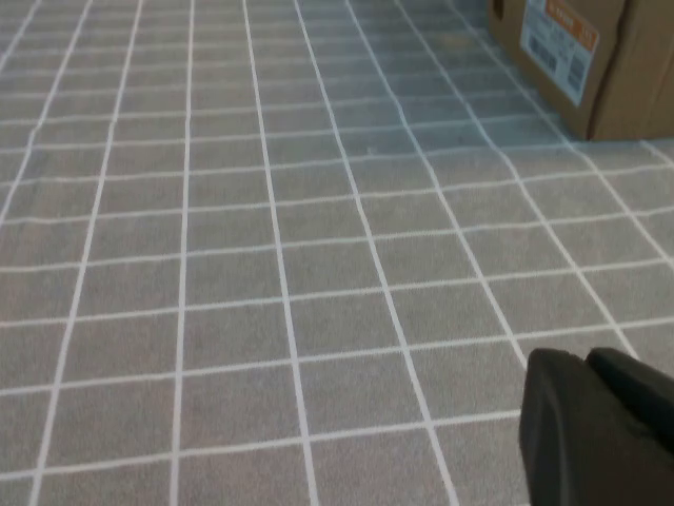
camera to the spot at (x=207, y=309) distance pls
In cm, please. 30.1 cm
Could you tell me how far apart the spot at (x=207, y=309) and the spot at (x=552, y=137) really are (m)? 0.259 m
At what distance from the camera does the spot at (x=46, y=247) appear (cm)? 33.5 cm
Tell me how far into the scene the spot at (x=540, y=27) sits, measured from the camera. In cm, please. 45.8 cm
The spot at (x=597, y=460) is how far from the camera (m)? 0.077 m
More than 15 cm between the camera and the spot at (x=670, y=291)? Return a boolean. true
